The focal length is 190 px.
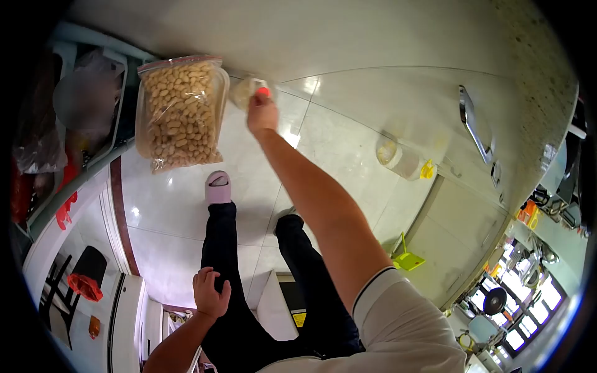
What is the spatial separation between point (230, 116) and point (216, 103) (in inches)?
11.98

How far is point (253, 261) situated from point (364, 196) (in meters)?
0.785

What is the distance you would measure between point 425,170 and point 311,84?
2.159ft

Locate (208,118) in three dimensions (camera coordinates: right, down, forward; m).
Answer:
(-0.224, -0.156, 0.396)

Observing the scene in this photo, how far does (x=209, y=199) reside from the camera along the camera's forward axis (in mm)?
767

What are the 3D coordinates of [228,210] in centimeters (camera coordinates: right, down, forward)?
(-31.2, 11.4, 76.4)

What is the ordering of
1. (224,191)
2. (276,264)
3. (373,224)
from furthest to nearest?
(373,224) → (276,264) → (224,191)

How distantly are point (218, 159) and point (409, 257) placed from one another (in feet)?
4.768

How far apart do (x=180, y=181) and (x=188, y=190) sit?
60 mm

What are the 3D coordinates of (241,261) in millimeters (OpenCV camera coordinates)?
(-394, 500, 1121)

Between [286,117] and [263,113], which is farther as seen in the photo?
[286,117]

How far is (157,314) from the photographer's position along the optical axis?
32.42 inches

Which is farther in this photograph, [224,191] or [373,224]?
[373,224]

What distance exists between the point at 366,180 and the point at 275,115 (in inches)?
31.89

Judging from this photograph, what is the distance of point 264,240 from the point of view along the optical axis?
100.4cm

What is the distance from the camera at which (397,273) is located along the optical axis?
210 millimetres

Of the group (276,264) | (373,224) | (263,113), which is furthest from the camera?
(373,224)

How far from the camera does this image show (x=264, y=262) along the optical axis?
3.559 ft

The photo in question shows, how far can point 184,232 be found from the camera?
2.576 ft

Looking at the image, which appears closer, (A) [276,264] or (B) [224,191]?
(B) [224,191]

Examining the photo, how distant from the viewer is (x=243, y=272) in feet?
3.648

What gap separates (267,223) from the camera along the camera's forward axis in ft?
3.160

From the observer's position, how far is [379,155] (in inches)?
39.76
